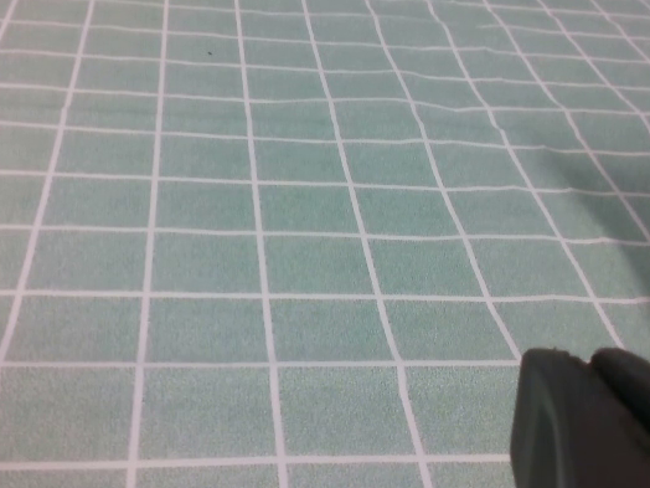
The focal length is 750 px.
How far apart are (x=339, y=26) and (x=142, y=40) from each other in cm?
13.4

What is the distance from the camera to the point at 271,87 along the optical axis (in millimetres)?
435

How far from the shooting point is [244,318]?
0.29 m

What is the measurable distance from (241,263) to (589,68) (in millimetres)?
307

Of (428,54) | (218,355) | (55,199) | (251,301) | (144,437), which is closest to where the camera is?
(144,437)

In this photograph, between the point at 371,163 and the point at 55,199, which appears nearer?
the point at 55,199

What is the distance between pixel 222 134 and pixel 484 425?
0.20 meters

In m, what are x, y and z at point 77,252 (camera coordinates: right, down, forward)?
(-0.103, 0.004, 0.310)

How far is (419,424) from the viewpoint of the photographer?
10.45 inches

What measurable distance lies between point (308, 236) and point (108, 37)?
0.692 feet

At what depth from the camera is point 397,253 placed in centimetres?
33.5

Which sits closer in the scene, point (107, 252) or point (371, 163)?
point (107, 252)

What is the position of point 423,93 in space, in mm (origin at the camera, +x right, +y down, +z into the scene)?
(59, -90, 452)

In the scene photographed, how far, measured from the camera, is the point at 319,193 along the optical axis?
362 millimetres

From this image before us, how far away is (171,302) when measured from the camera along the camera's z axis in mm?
295

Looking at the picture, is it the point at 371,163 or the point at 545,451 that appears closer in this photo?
the point at 545,451

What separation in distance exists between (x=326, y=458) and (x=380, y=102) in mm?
245

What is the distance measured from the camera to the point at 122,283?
0.982 ft

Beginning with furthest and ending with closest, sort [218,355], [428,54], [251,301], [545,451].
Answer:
[428,54], [251,301], [218,355], [545,451]

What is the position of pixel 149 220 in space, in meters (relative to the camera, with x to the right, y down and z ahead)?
(-0.078, -0.011, 0.332)

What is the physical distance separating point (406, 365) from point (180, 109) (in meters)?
0.20

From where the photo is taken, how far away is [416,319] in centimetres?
30.4

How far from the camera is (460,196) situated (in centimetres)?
37.4
